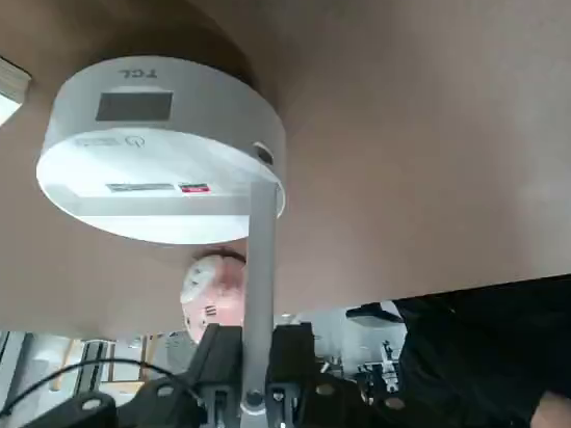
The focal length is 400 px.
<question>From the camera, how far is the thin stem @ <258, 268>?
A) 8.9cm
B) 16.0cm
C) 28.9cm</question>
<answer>B) 16.0cm</answer>
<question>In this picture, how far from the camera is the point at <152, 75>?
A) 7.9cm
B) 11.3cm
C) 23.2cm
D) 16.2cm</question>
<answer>D) 16.2cm</answer>
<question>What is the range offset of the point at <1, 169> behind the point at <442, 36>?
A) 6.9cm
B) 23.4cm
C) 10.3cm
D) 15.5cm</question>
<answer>C) 10.3cm</answer>
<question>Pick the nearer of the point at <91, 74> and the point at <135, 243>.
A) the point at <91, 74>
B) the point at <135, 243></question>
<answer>A) the point at <91, 74></answer>
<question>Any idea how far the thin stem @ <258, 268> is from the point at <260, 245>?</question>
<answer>1.0cm</answer>
